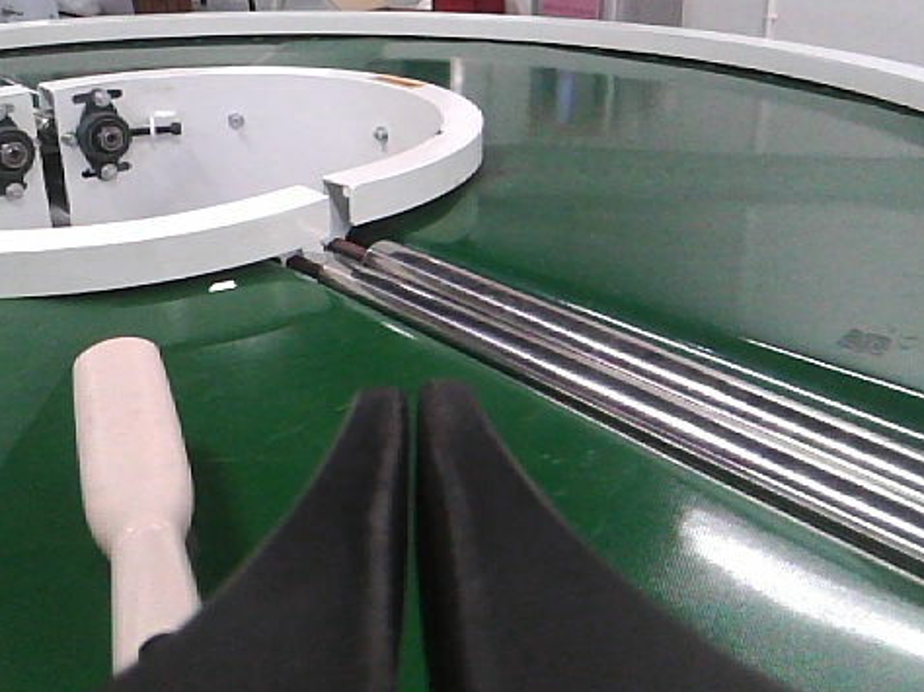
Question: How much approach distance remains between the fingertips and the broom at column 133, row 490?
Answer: 193 mm

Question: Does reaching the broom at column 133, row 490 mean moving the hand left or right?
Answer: left

